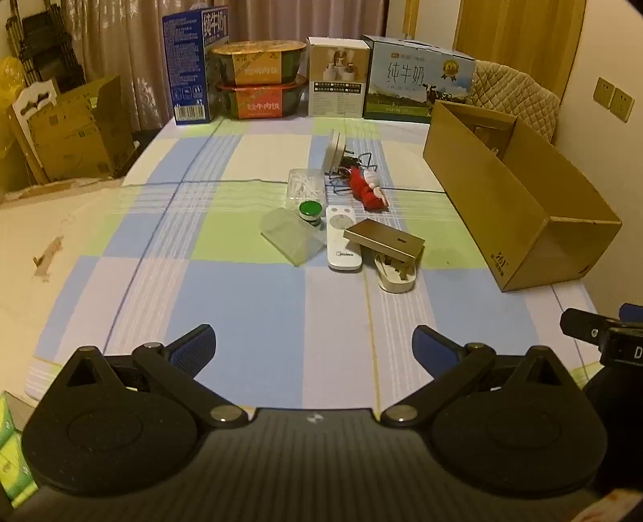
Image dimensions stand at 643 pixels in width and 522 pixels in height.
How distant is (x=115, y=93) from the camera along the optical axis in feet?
3.04

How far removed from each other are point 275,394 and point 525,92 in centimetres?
103.4

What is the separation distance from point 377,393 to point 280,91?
1.954 feet

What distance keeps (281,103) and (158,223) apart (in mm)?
389

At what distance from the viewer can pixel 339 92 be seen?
0.62 m

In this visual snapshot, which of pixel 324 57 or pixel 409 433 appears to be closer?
pixel 409 433

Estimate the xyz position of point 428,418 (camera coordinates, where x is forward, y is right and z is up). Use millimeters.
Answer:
(58, 26, -37)

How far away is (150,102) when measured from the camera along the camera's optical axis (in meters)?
1.44

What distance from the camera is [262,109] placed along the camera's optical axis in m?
0.62

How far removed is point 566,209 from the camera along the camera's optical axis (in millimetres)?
393

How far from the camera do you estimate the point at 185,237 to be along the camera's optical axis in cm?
38.9

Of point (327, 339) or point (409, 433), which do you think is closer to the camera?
point (409, 433)

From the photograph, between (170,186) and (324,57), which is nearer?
(170,186)

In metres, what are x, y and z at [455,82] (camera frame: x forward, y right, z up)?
(0.595, 0.346, 0.424)

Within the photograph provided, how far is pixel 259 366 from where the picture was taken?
276 mm

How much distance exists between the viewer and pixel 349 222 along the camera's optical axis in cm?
40.1

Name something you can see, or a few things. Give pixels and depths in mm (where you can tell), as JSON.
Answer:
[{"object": "green-capped jar", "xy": [310, 212], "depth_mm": 389}, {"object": "flat gold box", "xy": [384, 241], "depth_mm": 343}, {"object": "white remote", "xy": [341, 241], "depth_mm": 375}, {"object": "clear plastic lid", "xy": [291, 236]}, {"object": "checked tablecloth", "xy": [248, 305], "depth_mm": 323}, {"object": "red figurine", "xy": [367, 188], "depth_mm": 427}]

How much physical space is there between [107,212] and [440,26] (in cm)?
103.1
